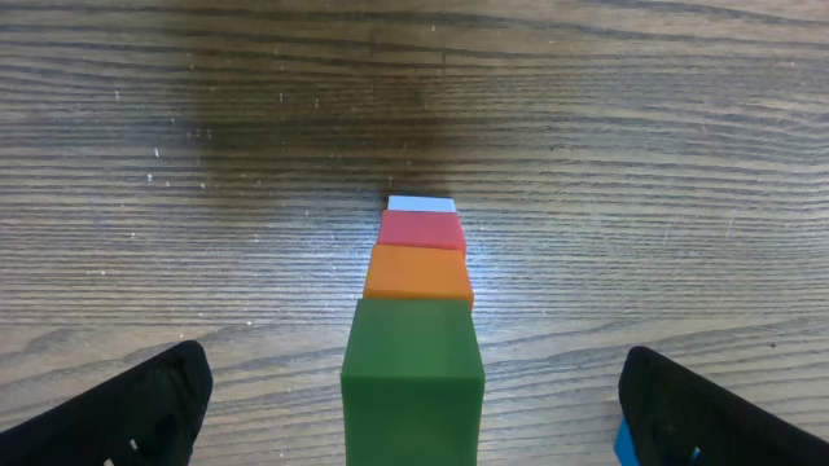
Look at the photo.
<question>the green cube at x=413, y=369 less than 40 millimetres from the end effector fingertips</question>
<answer>Yep</answer>
